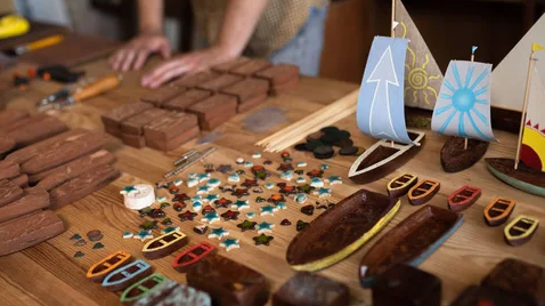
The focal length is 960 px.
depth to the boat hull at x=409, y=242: 107.2 centimeters
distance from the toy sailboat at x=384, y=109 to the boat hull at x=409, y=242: 21.4 centimeters
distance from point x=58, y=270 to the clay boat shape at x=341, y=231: 33.4 centimeters
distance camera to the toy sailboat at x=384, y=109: 121.4 centimeters
